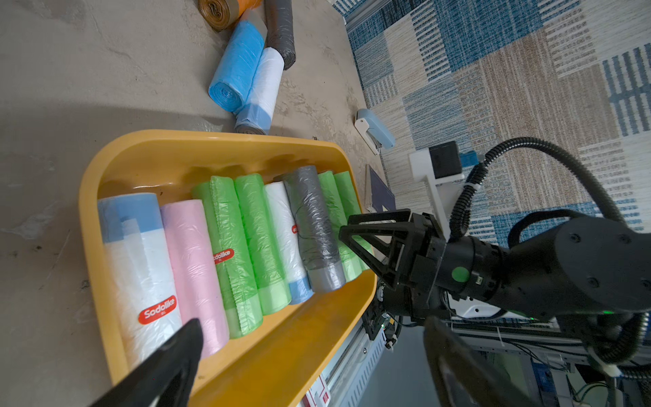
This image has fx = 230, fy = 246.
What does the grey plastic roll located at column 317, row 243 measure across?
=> around 4.4 cm
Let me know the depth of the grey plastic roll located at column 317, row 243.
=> around 28.2 cm
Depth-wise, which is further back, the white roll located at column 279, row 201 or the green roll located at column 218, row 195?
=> the white roll
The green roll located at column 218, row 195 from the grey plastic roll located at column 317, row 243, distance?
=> around 12.6 cm
